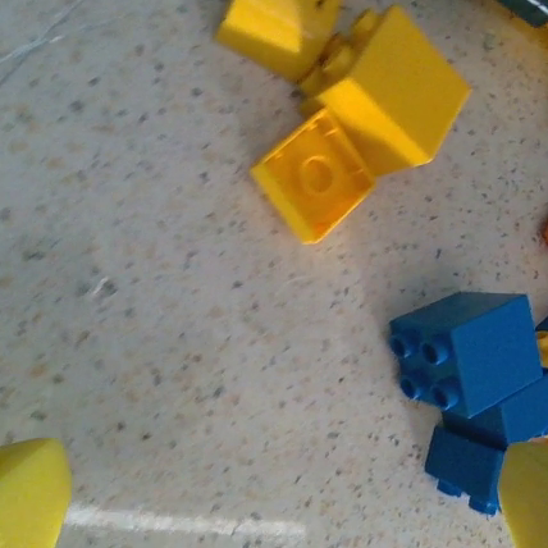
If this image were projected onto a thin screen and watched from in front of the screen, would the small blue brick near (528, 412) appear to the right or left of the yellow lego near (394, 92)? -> right
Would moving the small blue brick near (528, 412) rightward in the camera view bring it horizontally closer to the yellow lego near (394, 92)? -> no
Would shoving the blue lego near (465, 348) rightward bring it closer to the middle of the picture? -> no
